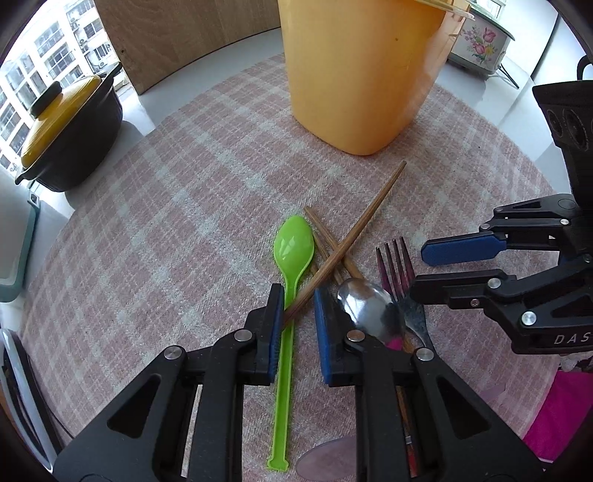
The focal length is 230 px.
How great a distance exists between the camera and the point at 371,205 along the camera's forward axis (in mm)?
151

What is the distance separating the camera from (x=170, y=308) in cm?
12.9

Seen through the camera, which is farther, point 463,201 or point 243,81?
point 243,81

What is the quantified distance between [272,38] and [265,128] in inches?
10.64

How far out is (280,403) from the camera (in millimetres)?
107

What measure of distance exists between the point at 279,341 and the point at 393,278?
8.6 centimetres

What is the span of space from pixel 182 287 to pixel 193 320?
23 mm

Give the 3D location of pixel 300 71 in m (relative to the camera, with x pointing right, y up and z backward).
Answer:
(0.002, 0.112, -0.129)

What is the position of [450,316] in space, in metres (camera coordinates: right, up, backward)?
(0.106, -0.057, -0.124)

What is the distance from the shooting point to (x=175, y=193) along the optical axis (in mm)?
161

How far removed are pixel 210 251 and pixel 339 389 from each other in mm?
120

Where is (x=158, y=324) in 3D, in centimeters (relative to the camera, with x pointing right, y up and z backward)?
(-9.3, -6.1, -12.4)

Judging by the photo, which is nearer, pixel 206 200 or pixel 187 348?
pixel 187 348

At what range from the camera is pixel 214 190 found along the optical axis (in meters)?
0.16

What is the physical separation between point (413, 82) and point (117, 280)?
0.814 ft

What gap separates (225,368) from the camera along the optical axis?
0.198 feet

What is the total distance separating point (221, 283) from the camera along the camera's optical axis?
0.14m

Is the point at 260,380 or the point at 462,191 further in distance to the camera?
the point at 462,191

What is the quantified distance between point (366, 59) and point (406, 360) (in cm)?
13.9

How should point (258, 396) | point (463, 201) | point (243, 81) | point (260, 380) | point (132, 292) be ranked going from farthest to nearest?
point (243, 81) → point (463, 201) → point (132, 292) → point (258, 396) → point (260, 380)

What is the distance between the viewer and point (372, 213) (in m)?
0.15

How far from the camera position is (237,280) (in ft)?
0.45

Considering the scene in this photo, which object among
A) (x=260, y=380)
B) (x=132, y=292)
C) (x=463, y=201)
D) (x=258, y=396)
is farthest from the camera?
(x=463, y=201)
